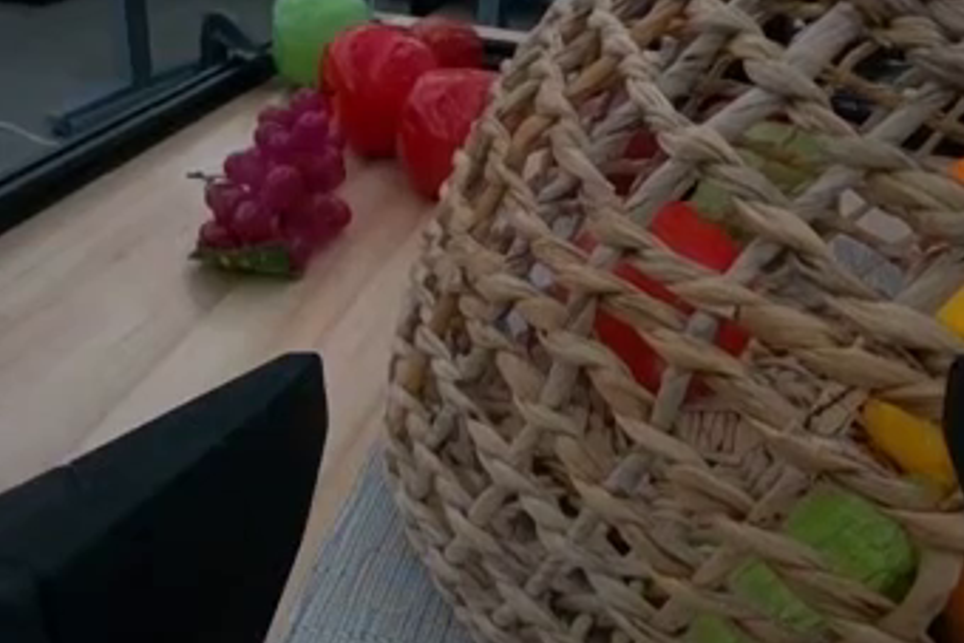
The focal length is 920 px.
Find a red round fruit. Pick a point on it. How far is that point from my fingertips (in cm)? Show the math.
Where the fingertips would meet: pixel (654, 404), depth ≈ 11.0 cm
Red round fruit: pixel (443, 106), depth ≈ 52.8 cm
Ahead = object depth − fingertip depth = 52.8 − 11.0 = 41.8 cm
Right of the fingertips ≈ -8.2 cm
Down from the fingertips ≈ -9.8 cm
Straight-line distance = √(ahead² + right² + down²) = √(41.8² + (-8.2)² + (-9.8)²) = 43.7 cm
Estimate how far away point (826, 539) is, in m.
0.163
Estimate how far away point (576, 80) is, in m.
0.197
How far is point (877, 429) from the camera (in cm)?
15.5
